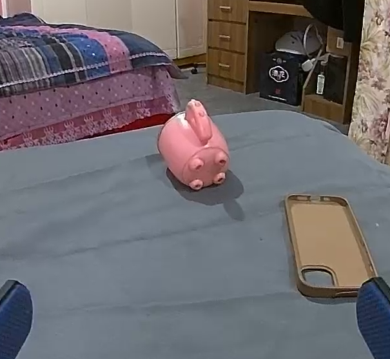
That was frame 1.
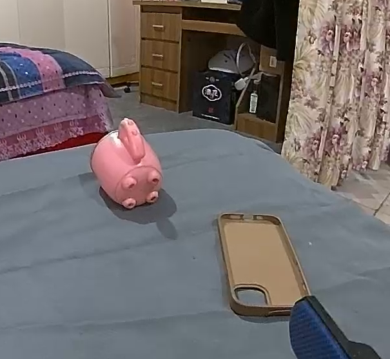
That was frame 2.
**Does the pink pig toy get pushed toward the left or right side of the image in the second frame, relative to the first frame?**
Left.

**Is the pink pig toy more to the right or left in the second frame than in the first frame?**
Left.

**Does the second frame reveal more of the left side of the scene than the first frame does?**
No.

